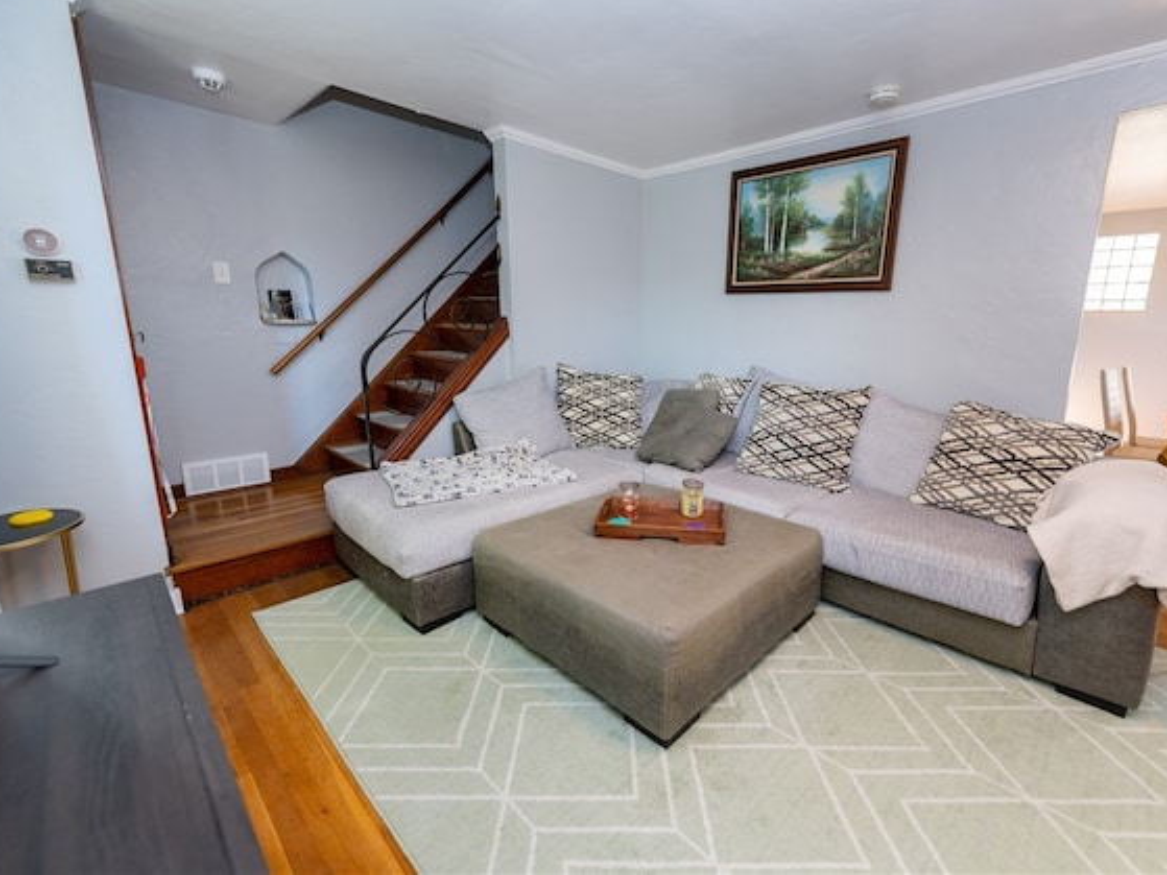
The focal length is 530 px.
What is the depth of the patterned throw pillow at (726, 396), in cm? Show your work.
Endpoints: (694, 385), (751, 385)
Physical span ~ 34.6 cm
Span in pixels = 751 - 694 = 57 px
Depth = focal length * physical span / span in pixels = 530 * 34.6 / 57 = 321.7 cm
